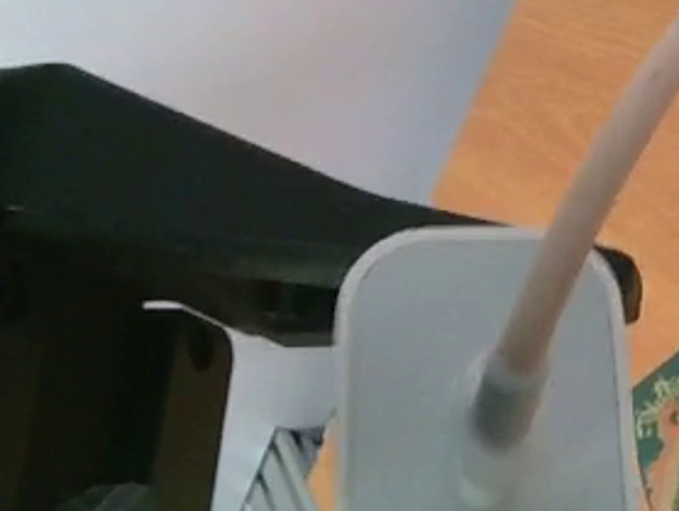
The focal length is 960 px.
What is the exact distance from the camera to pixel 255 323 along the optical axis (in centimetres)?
16.0

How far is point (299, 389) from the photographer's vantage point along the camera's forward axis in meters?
0.827

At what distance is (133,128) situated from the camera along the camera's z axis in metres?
0.120

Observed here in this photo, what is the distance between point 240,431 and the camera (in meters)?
0.836

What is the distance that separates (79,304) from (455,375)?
2.85 inches

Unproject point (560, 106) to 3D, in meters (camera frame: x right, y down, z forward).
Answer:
(0.137, -0.092, 0.580)

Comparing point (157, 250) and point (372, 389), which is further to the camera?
point (157, 250)

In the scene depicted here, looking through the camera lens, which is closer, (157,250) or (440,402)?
(440,402)

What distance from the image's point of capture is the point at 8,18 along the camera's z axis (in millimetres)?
671

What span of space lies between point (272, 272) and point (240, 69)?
619 mm

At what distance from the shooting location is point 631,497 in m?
0.086

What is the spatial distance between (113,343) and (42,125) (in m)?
0.045

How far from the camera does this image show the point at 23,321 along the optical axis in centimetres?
12.8

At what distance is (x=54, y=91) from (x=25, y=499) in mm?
54

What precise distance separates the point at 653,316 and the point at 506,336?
1.289 ft

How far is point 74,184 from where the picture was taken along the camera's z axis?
11.8 centimetres

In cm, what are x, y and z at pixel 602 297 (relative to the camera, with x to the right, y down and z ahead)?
(2.5, 0.4, 9.1)

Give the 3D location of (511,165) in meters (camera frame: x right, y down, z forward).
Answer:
(0.112, -0.059, 0.615)

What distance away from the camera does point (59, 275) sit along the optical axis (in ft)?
0.448

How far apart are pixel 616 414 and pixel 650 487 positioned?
23.1 centimetres
